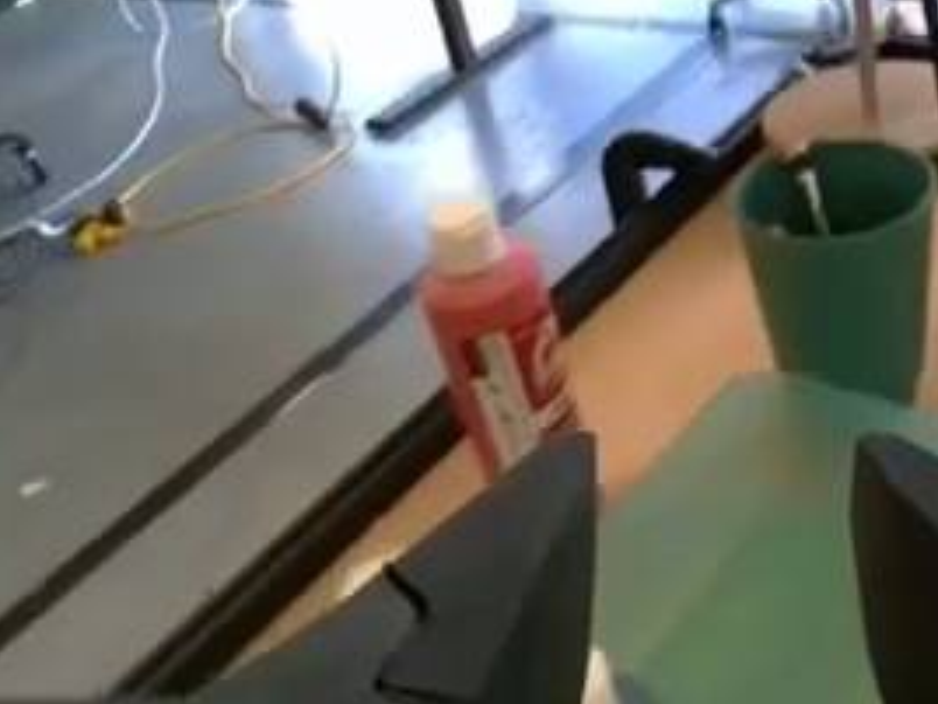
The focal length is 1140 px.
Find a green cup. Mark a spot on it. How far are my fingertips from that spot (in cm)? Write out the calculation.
Where the fingertips would meet: pixel (721, 482), depth ≈ 11.0 cm
Green cup: pixel (841, 278), depth ≈ 45.5 cm
Ahead = object depth - fingertip depth = 45.5 - 11.0 = 34.5 cm
Right of the fingertips ≈ 8.0 cm
Down from the fingertips ≈ -2.2 cm
Total distance = sqrt(ahead^2 + right^2 + down^2) = sqrt(34.5^2 + 8.0^2 + (-2.2)^2) = 35.5 cm
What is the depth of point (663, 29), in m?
3.284
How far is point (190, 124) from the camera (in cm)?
335.9
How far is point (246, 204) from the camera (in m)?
2.838
